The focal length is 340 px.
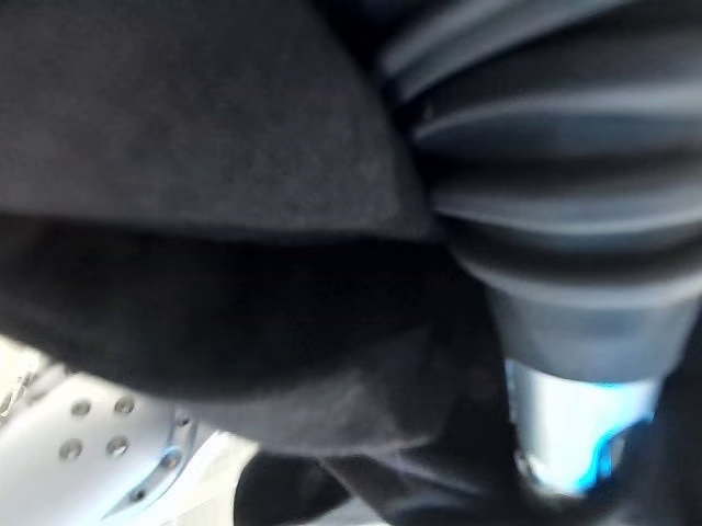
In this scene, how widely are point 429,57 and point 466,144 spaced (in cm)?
1.5

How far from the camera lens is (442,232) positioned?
73mm

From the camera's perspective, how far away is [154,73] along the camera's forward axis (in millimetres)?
54

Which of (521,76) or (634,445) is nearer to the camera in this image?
(521,76)

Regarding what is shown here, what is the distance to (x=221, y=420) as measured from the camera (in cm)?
8.0

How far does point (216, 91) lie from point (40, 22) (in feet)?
0.09

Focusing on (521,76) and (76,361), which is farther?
(76,361)

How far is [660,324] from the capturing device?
64 millimetres

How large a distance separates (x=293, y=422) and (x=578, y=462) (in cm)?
7.0

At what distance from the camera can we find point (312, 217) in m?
0.07

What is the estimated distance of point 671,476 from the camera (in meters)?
0.08

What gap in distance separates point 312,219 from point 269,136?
1.6 cm

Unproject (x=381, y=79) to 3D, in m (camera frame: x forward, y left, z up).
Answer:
(0.061, -0.004, 0.036)

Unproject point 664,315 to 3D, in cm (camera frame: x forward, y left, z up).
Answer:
(6.3, -5.6, -0.6)

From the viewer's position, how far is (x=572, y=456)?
0.08 meters

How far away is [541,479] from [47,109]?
0.425 ft

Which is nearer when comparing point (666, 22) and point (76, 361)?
point (666, 22)

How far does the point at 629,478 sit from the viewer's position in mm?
84

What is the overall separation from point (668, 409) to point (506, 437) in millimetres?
37

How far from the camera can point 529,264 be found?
0.06 meters

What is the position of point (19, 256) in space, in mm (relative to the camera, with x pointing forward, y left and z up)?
(68, 68, 5)
